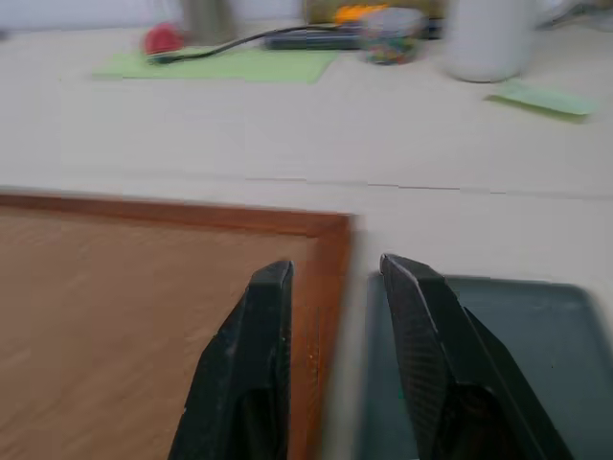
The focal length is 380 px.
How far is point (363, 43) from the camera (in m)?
0.415
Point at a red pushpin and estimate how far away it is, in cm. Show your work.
Pixel: (163, 38)
Endpoints: (144, 40), (181, 35)
Size in pixels = sqrt((181 - 144)^2 + (40 - 35)^2) = 37 px
Physical size: about 4.8 cm
Distance from the camera = focal length * physical size / size in pixels = 380 * 4.8 / 37 = 49.3 cm
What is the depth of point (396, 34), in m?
0.380
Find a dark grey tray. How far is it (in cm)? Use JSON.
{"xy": [560, 333], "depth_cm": 15.6}
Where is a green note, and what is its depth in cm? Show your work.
Pixel: (565, 105)
Endpoints: (497, 88), (590, 113)
Size in pixels = sqrt((590 - 497)^2 + (113 - 88)^2) = 96 px
Physical size: about 7.5 cm
Distance from the camera = focal length * physical size / size in pixels = 380 * 7.5 / 96 = 29.7 cm
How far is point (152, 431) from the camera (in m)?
0.133
